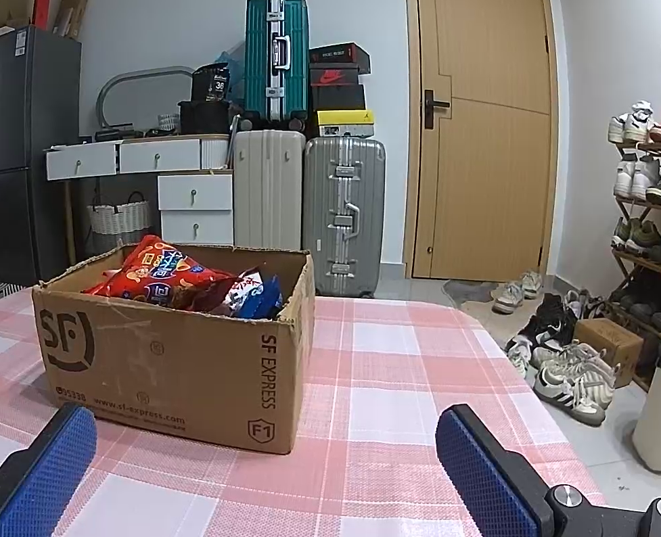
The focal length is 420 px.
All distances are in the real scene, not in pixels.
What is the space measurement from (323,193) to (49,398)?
183.8 centimetres

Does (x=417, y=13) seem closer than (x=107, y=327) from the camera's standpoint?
No

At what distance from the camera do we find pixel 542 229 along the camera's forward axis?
8.686 ft

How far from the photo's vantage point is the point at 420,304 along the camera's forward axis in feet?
2.144

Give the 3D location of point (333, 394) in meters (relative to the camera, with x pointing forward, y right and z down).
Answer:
(0.385, 0.005, 0.120)

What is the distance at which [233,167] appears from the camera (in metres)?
1.998

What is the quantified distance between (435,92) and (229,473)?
8.523 ft

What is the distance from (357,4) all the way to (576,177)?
1.762 metres

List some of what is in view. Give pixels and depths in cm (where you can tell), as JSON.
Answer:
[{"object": "blue packet", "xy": [261, 295]}, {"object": "open cardboard box", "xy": [172, 353], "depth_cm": 26.2}, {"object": "red snack bag", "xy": [158, 278], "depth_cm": 28.3}, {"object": "pink checked tablecloth", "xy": [315, 508], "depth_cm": 23.6}]

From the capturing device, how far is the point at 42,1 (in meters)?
1.920

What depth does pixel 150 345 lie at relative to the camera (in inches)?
10.27

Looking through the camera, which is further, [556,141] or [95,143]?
[556,141]

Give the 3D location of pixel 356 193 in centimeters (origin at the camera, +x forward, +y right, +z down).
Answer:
(206.7, 13.4, -37.3)

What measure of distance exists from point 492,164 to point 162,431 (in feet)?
8.809

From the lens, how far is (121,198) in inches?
83.60

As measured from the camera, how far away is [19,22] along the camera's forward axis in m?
1.833

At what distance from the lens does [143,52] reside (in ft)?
7.322

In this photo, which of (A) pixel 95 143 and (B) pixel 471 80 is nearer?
(A) pixel 95 143
